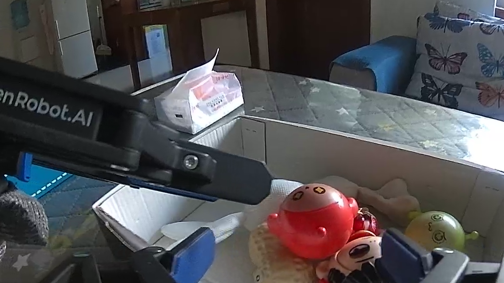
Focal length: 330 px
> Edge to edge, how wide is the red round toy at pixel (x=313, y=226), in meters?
0.046m
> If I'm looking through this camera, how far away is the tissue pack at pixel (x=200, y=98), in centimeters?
47.3cm
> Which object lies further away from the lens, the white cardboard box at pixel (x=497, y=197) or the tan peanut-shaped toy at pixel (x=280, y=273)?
the white cardboard box
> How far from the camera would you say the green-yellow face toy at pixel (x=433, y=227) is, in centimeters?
21.4cm
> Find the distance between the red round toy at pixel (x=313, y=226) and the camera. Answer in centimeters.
19.3cm
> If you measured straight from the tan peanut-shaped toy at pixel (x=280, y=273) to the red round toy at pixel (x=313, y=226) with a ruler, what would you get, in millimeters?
42mm
